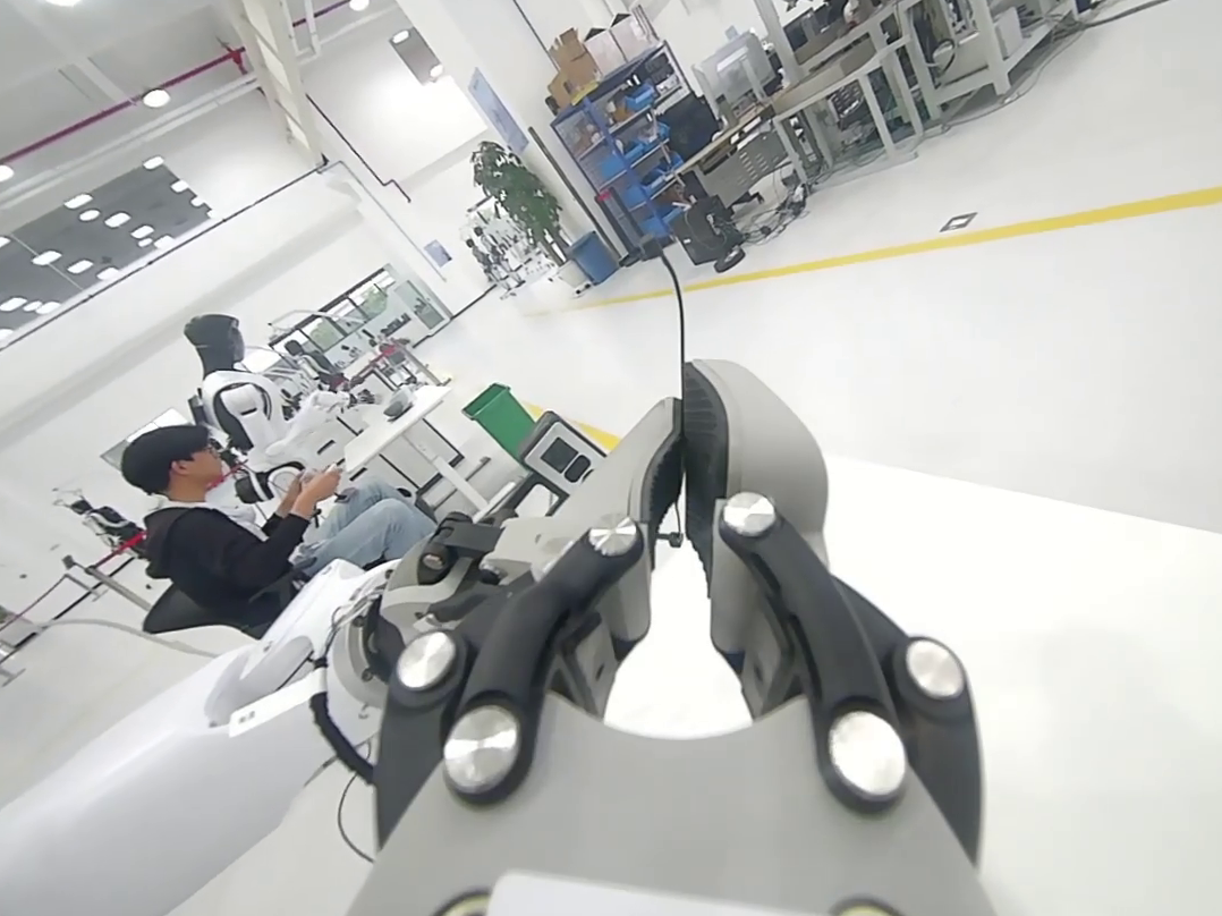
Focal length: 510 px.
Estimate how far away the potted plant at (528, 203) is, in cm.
502.2
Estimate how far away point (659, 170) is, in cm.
466.2
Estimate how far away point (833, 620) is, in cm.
7.1
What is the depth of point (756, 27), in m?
4.375
